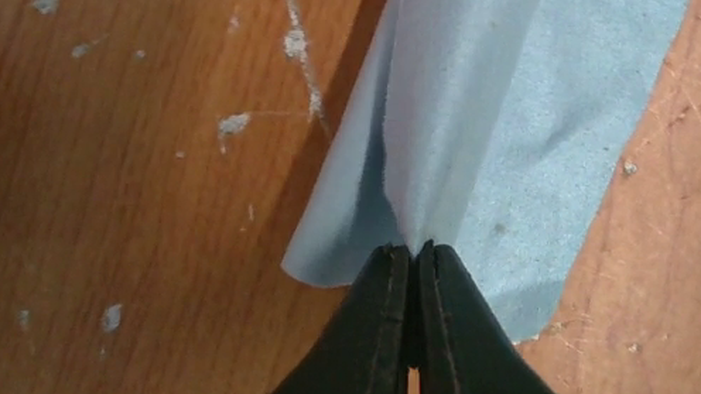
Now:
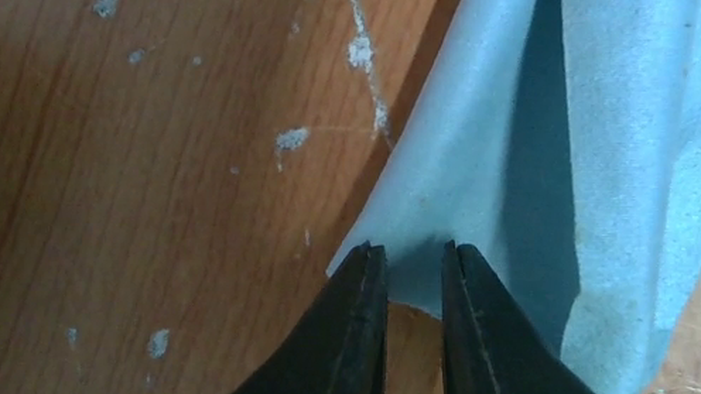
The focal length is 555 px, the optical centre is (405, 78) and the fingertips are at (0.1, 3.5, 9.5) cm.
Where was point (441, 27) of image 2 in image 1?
[370, 22]
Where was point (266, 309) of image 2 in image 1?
[214, 280]
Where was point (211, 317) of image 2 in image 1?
[162, 289]
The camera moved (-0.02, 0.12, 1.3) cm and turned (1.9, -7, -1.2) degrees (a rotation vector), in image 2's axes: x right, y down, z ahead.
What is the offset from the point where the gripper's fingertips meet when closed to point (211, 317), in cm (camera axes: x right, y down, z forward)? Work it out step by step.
In image 1: (162, 289)
Lens distortion: small
With the camera's turn undone = (162, 289) rotated by (-1.9, 7, 1.2) degrees = (232, 296)
Shift in x = 232 - 211 = 21 px
Pixels from centre = 232 - 405 = -173 px
Depth = (focal length * move right - pixels from centre * move ahead) / shift = (555 * (-0.02) - (-173) * 1.3) / 21 = (-11.1 - (-224.9)) / 21 = 213.8 / 21 = 10.2 cm
Right of the camera = (x - centre x) * depth / focal length = (211 - 405) * 10.2 / 555 = -3.6 cm
Down from the camera = (y - centre y) * depth / focal length = (317 - 78) * 10.2 / 555 = 4.4 cm
From the fingertips = (right, down, depth) - fingertips = (-3.6, 4.4, 10.2) - (0.1, 3.5, 9.5) = (-3.7, 0.9, 0.7) cm
Between the fingers? maybe
